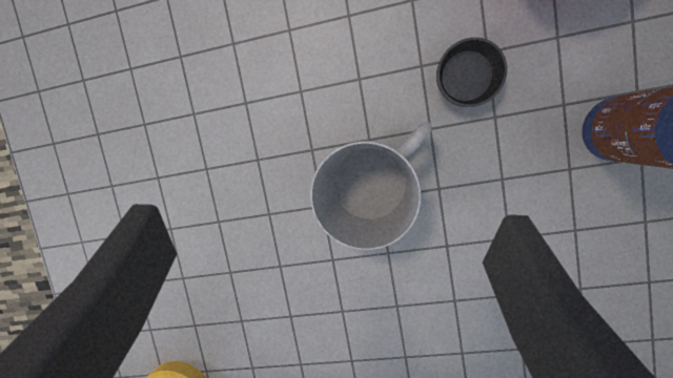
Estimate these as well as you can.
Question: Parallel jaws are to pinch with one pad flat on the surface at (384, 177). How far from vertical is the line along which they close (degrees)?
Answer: 0 degrees

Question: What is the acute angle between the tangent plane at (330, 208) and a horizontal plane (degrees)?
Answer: 83 degrees

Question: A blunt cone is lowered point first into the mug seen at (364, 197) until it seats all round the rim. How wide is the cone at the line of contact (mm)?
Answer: 85 millimeters

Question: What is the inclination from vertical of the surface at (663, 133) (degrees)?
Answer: 0 degrees

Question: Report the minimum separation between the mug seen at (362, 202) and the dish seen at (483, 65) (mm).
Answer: 30 millimeters

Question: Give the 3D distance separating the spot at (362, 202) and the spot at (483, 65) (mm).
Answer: 167 millimeters

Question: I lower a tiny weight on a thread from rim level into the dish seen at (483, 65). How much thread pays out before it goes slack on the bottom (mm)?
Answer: 18 millimeters

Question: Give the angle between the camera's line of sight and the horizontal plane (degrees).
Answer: 78 degrees

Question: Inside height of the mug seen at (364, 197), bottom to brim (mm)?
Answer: 71 millimeters

